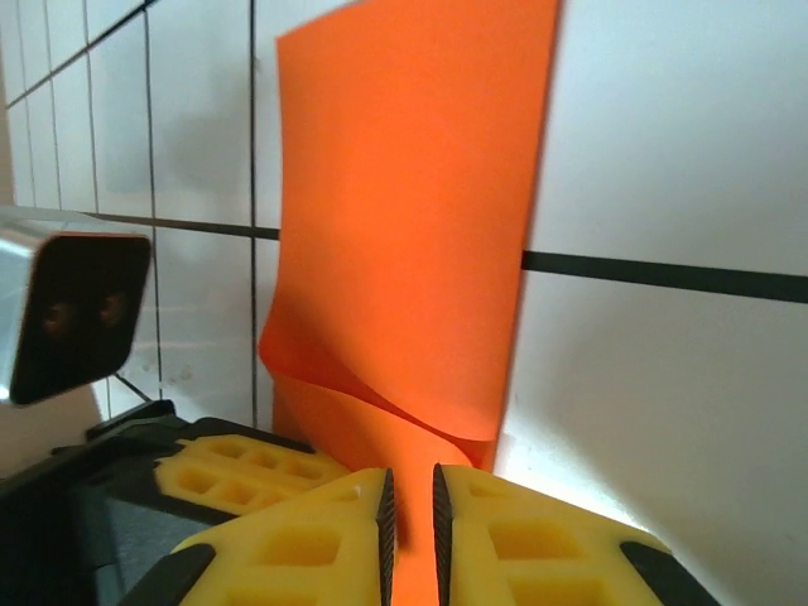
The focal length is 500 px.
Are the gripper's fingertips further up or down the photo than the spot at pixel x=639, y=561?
up
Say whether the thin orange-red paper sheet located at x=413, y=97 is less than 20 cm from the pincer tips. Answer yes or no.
yes
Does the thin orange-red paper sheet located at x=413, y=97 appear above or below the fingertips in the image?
above
